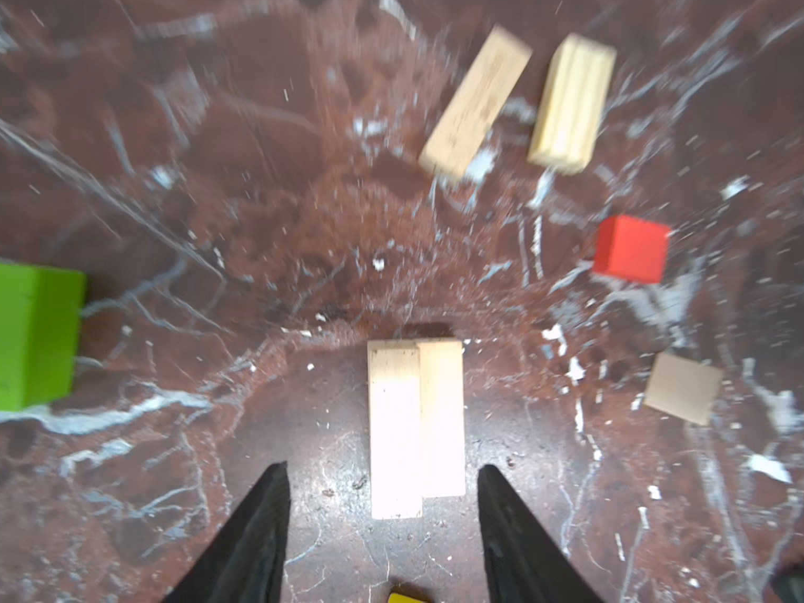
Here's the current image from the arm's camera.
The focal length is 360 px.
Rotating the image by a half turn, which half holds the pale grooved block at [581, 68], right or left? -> left
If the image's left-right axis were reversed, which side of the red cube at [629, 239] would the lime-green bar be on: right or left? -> right
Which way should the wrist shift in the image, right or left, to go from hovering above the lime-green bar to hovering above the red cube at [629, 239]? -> right
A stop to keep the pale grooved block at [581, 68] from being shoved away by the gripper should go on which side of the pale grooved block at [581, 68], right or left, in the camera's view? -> right
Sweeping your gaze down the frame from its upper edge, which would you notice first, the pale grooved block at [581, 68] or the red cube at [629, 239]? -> the pale grooved block
